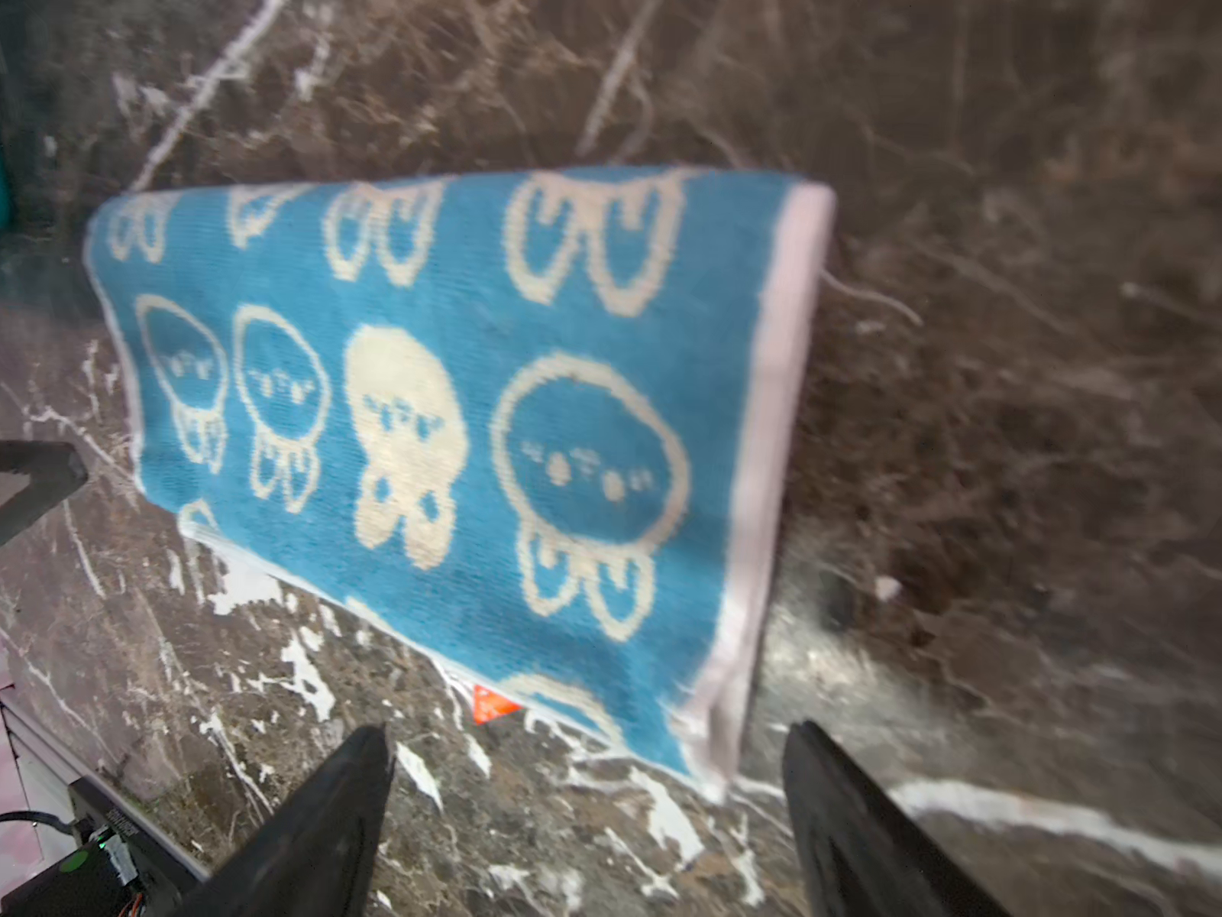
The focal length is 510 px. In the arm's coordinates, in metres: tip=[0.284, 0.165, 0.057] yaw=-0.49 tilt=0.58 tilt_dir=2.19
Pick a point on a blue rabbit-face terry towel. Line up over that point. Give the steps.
Blue rabbit-face terry towel: pixel (461, 387)
Going straight down, the gripper lands at: (646, 662)
Offset right in the picture ≈ -0.052 m
Offset up in the picture ≈ 0.059 m
Picture right, in the arm's axes = (cos(yaw), sin(yaw)) = (cos(-0.49), sin(-0.49)) = (0.882, -0.471)
Picture up, in the arm's axes = (-sin(yaw), cos(yaw)) = (0.471, 0.882)
Move = offset right × picture right + offset up × picture up = -0.052 × (0.882, -0.471) + 0.059 × (0.471, 0.882) = (-0.018, 0.077) m
New position = tip + move = (0.284, 0.165) + (-0.018, 0.077) = (0.266, 0.242) m
Length of the move = √((-0.018)² + 0.077²) = 0.079 m
Lined up before moving (within 0.02 m)? 0.079 ≥ 0.02, so no
